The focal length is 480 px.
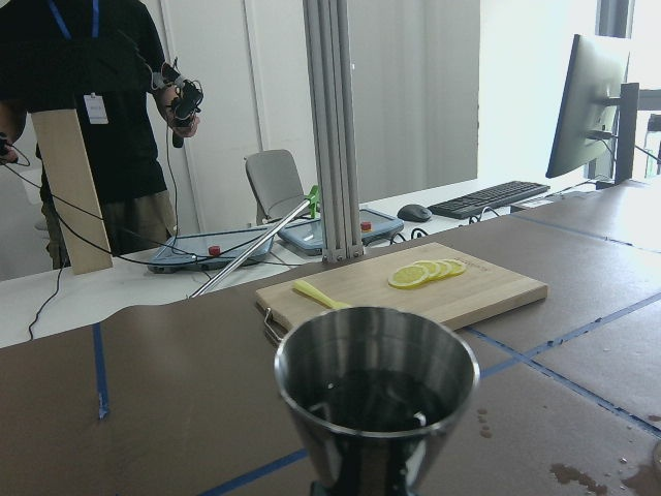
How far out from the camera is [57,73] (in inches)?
42.90

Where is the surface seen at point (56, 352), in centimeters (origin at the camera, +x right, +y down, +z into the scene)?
(-34.9, 13.0, 60.9)

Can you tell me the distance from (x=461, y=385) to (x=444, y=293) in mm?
447

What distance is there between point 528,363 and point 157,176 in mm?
1423

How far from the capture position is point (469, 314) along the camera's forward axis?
57.6 cm

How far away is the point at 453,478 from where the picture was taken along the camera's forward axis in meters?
0.363

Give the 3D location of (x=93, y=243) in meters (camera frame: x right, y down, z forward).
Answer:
(-0.594, -0.019, 1.202)

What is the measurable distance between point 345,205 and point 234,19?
6.746 feet

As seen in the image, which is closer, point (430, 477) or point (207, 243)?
point (430, 477)

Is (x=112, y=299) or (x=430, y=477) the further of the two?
(x=112, y=299)

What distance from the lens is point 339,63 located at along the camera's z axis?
724 millimetres

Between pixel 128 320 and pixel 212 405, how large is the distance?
0.265 metres

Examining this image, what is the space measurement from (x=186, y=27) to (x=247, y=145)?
64.0 cm

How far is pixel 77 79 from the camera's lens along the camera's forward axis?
43.53 inches

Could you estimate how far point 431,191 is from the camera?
5.604 ft

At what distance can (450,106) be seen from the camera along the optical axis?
257.2 cm

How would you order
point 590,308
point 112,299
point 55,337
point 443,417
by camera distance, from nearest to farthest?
point 443,417 → point 590,308 → point 55,337 → point 112,299

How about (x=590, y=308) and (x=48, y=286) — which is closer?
(x=590, y=308)

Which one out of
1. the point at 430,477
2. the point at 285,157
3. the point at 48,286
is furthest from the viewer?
the point at 285,157

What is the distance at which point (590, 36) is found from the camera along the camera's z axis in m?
1.064

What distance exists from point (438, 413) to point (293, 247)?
106.1cm

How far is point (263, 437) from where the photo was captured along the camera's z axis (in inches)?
16.75

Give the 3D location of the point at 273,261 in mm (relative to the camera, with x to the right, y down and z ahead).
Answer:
(-140, 27, 1163)
